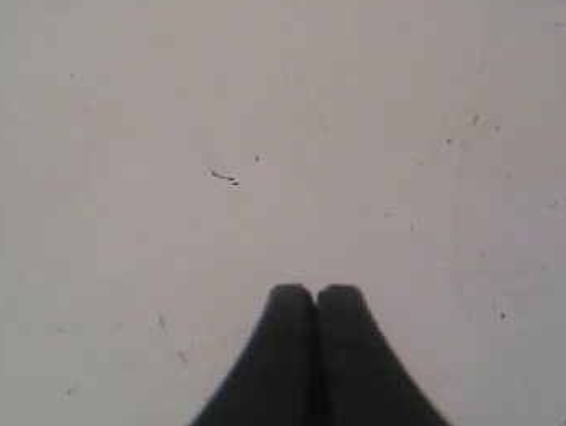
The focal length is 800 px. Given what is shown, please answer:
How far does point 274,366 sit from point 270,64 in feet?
0.920

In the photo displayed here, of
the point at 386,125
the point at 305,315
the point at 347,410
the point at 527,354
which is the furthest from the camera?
the point at 386,125

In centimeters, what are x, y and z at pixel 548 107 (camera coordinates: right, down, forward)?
(11.0, -4.4, 32.9)

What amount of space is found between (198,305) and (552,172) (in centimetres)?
14.2

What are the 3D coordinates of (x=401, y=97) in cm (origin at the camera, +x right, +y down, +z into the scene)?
(5.1, -4.9, 34.0)

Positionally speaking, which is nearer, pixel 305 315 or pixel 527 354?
pixel 305 315

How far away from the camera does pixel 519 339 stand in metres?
0.268

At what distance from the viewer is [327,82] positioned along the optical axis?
350mm

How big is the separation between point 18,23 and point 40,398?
8.03 inches

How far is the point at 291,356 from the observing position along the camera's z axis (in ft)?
0.315

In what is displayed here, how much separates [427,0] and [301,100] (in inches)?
3.62

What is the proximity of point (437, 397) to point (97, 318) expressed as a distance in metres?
0.118

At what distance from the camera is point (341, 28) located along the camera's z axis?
14.80 inches

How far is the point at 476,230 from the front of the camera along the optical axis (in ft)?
0.963

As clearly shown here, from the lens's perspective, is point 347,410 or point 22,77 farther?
point 22,77

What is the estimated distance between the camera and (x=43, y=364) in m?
0.281

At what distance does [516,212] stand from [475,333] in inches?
2.08

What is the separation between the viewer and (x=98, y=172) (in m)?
0.328

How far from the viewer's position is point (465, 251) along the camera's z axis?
288 mm

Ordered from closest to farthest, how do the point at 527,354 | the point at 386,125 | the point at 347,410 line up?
the point at 347,410, the point at 527,354, the point at 386,125

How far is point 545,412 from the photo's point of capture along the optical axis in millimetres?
253

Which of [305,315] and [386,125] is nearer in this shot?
[305,315]

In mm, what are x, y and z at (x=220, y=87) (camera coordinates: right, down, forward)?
(-28, -56, 355)
